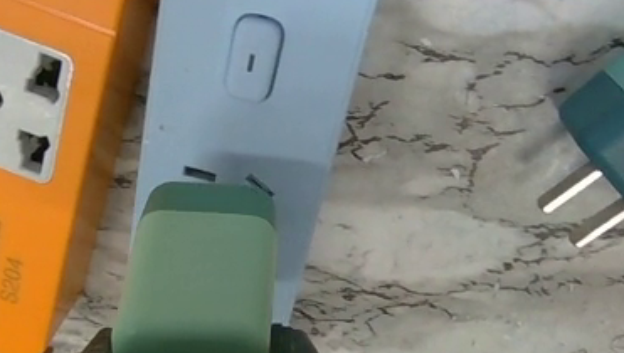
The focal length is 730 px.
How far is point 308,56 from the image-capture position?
15.6 cm

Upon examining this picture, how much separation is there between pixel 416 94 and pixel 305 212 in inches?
1.68

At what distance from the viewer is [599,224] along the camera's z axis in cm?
18.2

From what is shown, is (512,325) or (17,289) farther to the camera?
(512,325)

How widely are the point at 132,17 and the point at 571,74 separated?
103 millimetres

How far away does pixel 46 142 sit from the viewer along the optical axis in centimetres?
17.2

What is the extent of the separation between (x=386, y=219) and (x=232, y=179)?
2.05 inches

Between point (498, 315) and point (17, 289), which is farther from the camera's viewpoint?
point (498, 315)

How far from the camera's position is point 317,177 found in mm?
167

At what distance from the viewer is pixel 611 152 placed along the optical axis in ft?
0.534

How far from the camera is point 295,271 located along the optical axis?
0.178 meters

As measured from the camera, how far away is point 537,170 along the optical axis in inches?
7.61

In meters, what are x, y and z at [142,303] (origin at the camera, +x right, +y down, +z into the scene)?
(-0.028, 0.021, 0.116)

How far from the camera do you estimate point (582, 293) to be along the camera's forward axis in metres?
0.208

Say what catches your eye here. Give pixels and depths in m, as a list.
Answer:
- green plug [195,331]: 0.112 m
- blue power strip [259,64]: 0.157 m

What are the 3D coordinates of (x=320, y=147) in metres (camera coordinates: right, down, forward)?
(0.001, -0.006, 0.164)

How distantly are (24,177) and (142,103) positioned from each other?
0.037 m

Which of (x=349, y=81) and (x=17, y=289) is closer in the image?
(x=349, y=81)
